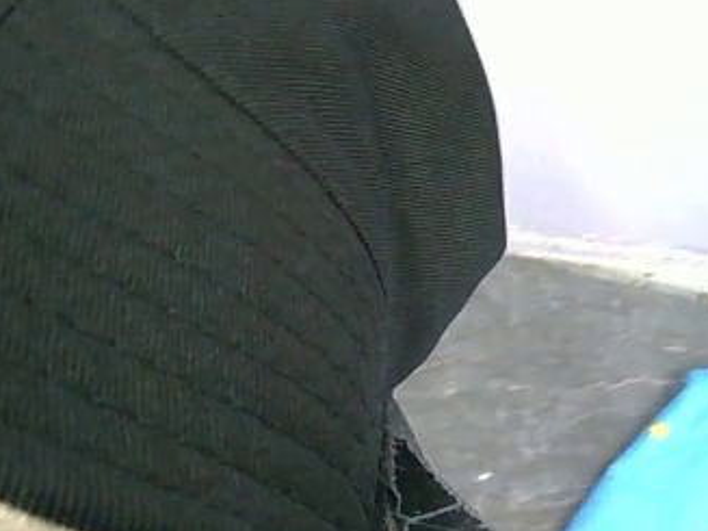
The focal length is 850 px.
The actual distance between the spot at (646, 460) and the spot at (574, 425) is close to 5.0 cm.
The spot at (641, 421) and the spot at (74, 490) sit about 53.6 cm from each other.
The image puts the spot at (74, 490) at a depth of 6.7 cm.
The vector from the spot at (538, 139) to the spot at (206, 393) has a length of 46.0 cm.
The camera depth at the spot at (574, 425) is 54.5 cm.
